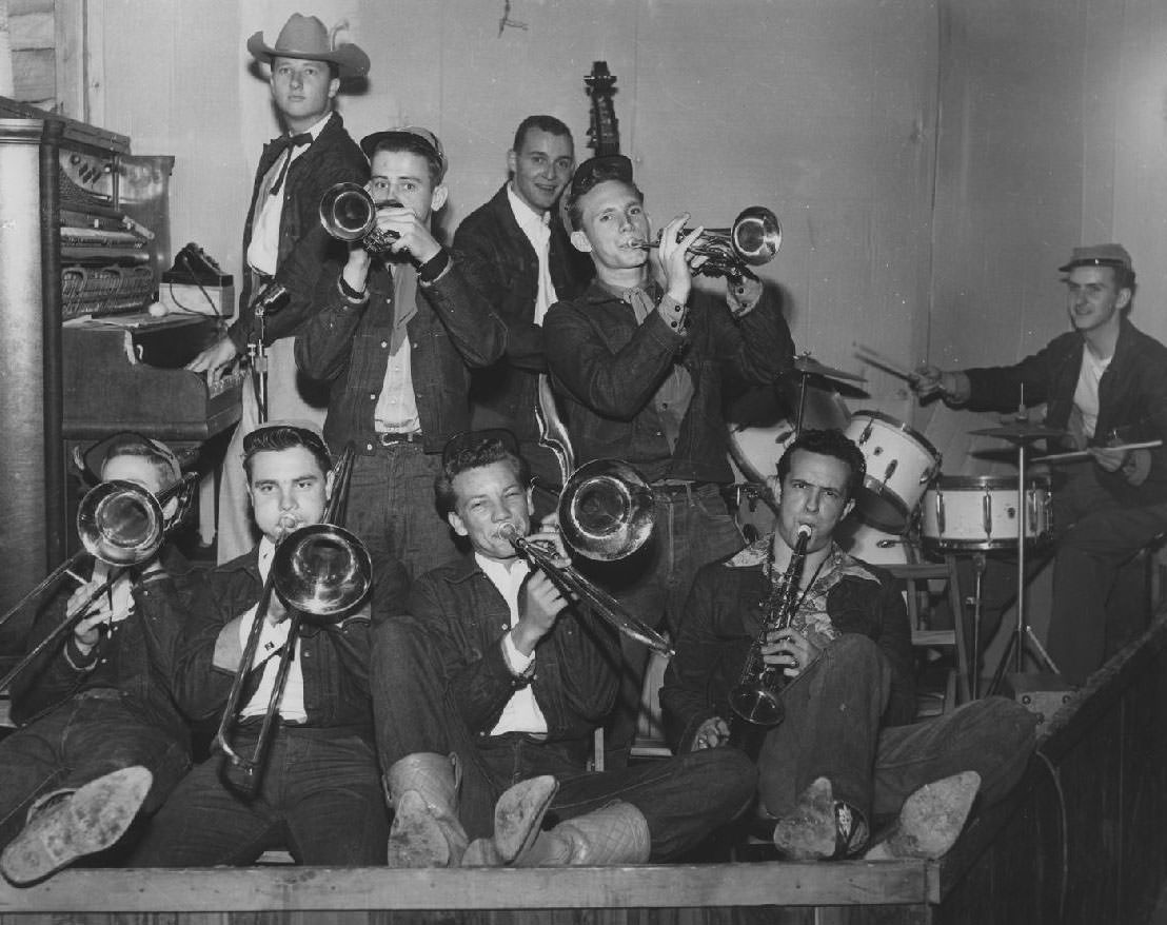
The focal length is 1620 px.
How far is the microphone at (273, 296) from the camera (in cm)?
439.8
